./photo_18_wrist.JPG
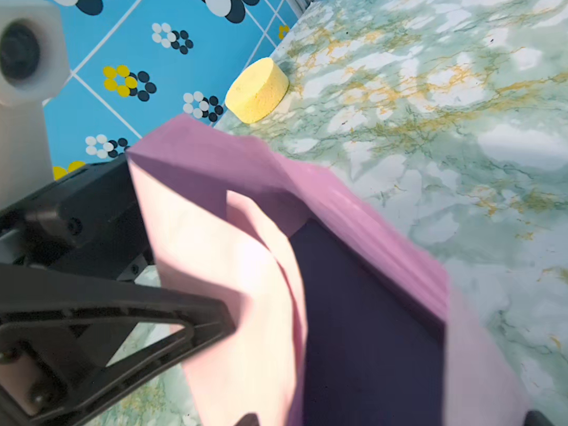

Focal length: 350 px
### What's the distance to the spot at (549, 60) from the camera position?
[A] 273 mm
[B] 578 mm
[A] 273 mm

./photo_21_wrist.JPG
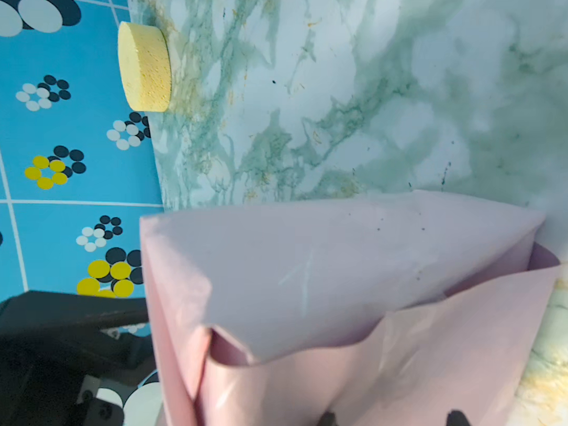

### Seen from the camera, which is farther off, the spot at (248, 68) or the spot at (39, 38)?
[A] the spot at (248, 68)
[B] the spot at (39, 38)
[B] the spot at (39, 38)

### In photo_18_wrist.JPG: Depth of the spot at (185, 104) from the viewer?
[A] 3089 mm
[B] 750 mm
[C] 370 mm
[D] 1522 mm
[B] 750 mm

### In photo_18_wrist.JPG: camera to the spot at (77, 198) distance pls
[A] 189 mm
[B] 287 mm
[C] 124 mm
[A] 189 mm

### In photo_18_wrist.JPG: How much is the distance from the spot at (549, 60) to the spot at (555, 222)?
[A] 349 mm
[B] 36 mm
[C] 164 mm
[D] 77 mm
[C] 164 mm

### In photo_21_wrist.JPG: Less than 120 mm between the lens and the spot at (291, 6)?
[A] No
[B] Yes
[A] No

